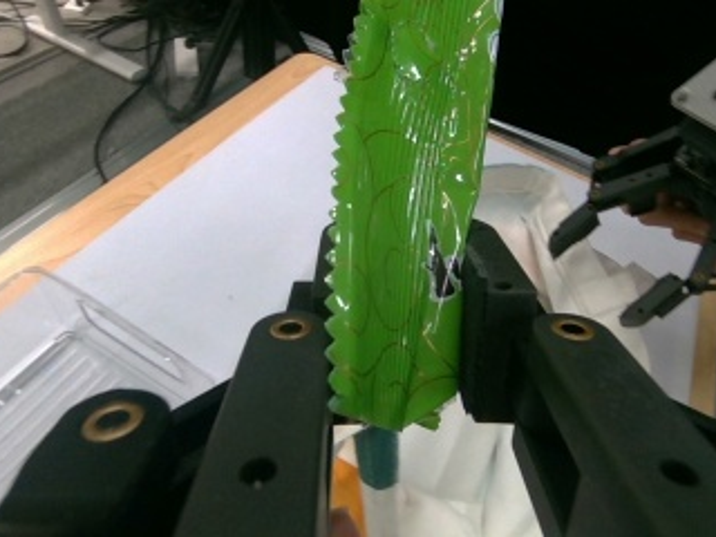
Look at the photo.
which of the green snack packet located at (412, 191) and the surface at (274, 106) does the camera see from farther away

That would be the surface at (274, 106).

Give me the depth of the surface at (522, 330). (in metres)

About 0.08 metres from the camera.

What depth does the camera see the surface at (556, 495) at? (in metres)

Close to 0.07 metres.

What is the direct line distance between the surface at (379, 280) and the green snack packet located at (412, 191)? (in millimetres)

Around 15 millimetres.

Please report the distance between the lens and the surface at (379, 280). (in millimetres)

I'd say 76 millimetres.

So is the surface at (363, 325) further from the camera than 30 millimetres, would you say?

yes

